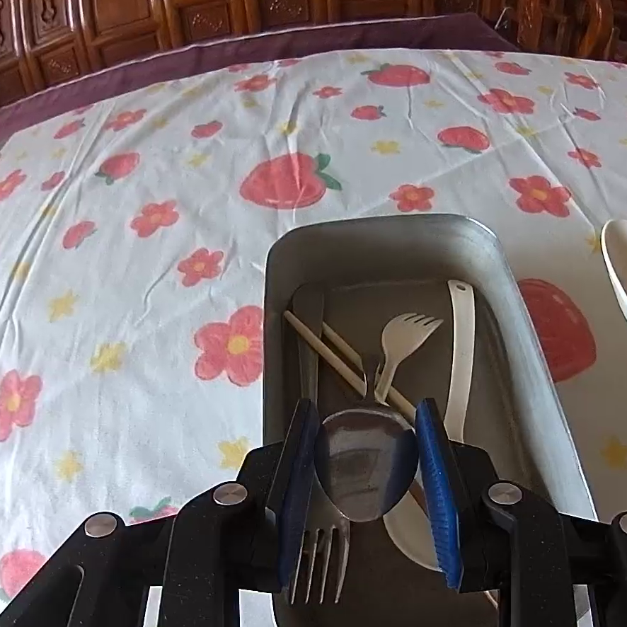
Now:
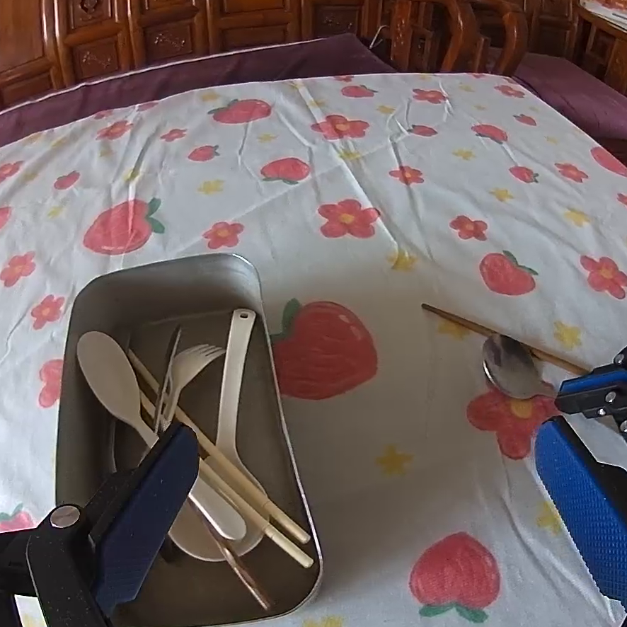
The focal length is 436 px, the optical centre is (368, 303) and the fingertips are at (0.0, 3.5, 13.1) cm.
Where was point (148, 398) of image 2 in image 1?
[354, 372]
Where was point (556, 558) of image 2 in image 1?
out of view
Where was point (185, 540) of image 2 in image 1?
[403, 541]
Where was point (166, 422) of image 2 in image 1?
[382, 401]
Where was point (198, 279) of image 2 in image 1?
[414, 241]
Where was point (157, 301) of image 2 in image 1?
[357, 262]
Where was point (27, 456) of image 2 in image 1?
[178, 438]
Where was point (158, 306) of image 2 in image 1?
[355, 269]
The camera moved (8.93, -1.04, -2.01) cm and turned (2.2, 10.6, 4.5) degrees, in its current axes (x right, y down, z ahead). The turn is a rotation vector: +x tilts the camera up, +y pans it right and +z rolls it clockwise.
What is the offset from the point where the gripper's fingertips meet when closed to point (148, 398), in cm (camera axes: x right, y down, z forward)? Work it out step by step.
Match in image 1: (354, 372)
Lens distortion: too large to triangulate
Depth by eye ~ 24.1 cm
Right of the camera ~ -13.6 cm
Down from the camera ~ 5.9 cm
From the fingertips = (right, down, depth) - fingertips = (-13.6, 5.9, 24.1) - (0.0, 3.5, 13.1) = (-13.6, 2.4, 11.0) cm
Is that point where the fingertips would close? no
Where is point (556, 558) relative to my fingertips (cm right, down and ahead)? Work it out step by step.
Match in image 1: out of view, so can't triangulate
Depth by eye ~ 20.2 cm
Right of the camera ~ 10.8 cm
Down from the camera ~ 14.7 cm
From the fingertips = (right, down, depth) - fingertips = (10.8, 14.7, 20.2) - (0.0, 3.5, 13.1) = (10.8, 11.2, 7.1) cm
Is that point where the fingertips would close? no
